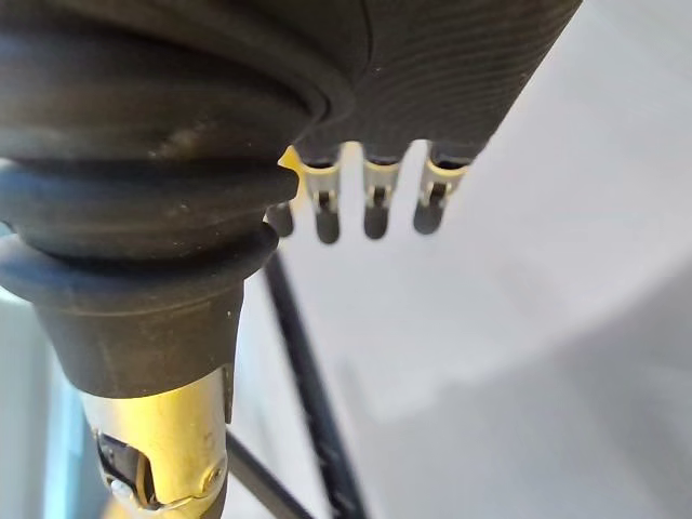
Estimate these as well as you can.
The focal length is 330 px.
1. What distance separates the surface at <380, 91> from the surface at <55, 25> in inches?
Around 2.2 inches, point to point.
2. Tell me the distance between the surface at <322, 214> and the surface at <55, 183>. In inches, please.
About 5.0 inches apart.
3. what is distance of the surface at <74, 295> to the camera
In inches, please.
2.0 inches from the camera.
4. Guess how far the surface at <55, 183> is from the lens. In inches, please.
Its depth is about 1.8 inches.
